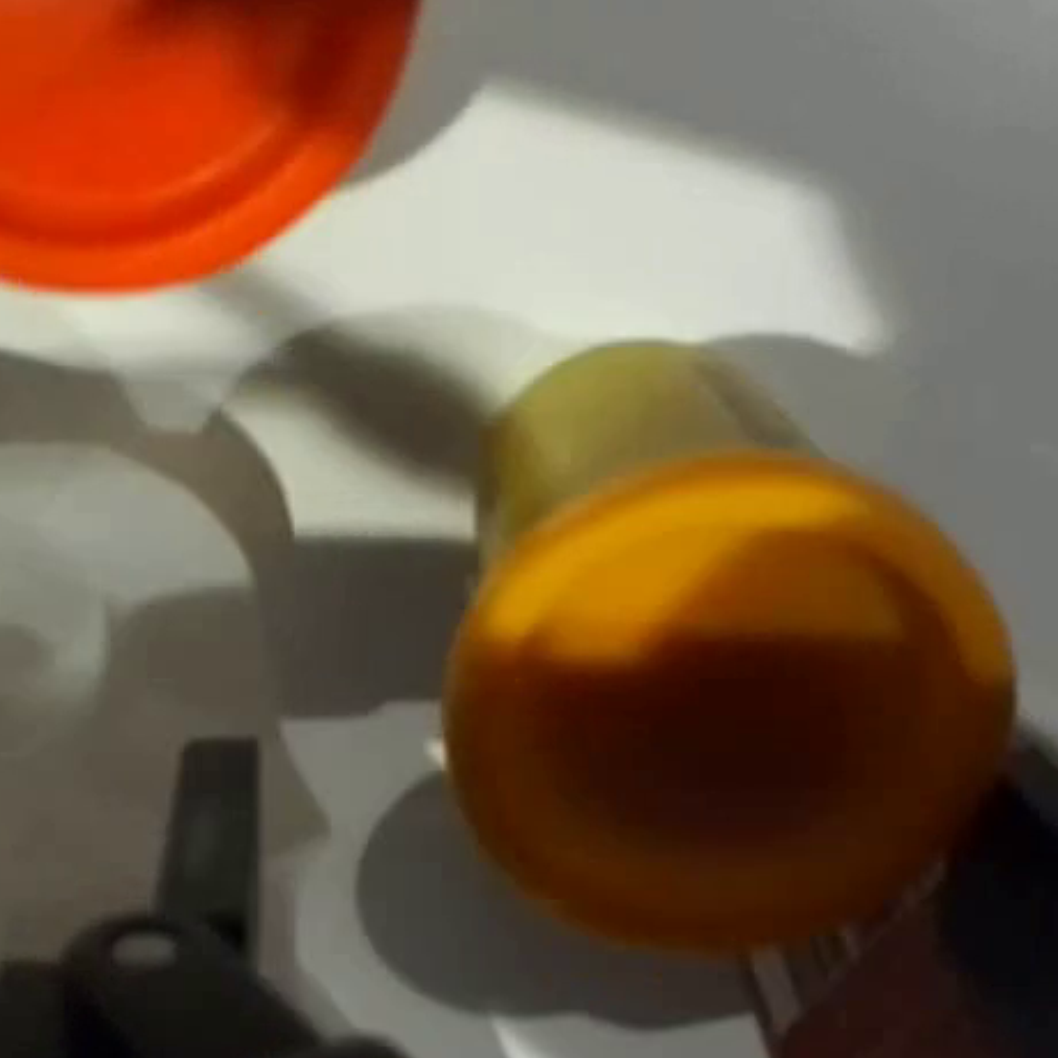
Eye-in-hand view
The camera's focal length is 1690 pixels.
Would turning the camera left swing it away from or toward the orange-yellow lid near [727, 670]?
Away from
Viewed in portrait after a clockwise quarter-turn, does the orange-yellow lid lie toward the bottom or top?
Bottom
